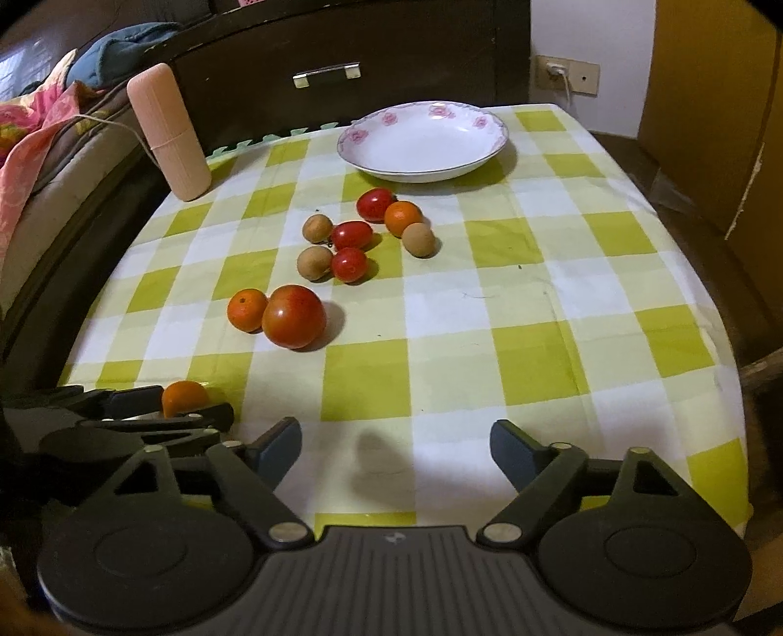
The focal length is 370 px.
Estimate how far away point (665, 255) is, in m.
0.25
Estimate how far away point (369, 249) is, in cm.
30.1
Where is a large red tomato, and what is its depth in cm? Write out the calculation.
Location: (294, 316)
Endpoints: (284, 347), (305, 288)
Size in pixels = sqrt((305 - 284)^2 + (347 - 288)^2) = 63 px
Physical size: about 4.2 cm
Depth = focal length * physical size / size in pixels = 370 * 4.2 / 63 = 24.7 cm
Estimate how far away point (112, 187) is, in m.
0.36
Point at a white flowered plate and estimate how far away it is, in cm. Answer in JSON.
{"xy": [417, 142], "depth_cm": 38.3}
